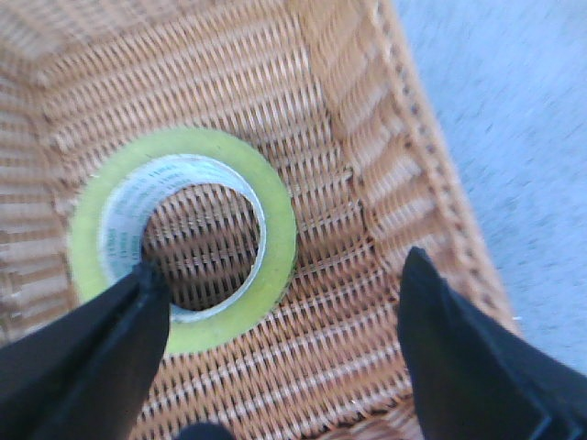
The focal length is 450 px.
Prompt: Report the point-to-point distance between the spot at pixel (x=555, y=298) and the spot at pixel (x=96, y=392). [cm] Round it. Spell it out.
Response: Twenty-eight centimetres.

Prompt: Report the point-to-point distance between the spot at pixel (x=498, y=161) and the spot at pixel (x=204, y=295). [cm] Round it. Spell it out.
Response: Twenty centimetres.

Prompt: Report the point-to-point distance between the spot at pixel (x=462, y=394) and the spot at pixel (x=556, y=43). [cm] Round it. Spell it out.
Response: Thirty centimetres.

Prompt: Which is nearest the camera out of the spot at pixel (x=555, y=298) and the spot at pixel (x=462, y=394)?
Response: The spot at pixel (x=462, y=394).

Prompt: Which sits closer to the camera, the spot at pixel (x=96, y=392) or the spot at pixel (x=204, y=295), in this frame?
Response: The spot at pixel (x=96, y=392).

